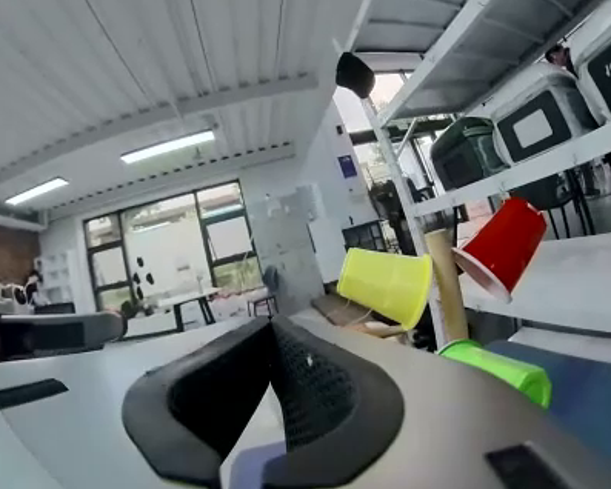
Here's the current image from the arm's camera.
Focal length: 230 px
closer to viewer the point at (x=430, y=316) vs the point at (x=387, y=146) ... point at (x=387, y=146)
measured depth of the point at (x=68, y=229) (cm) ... 321
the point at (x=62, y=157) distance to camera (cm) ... 177
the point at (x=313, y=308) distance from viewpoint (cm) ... 361
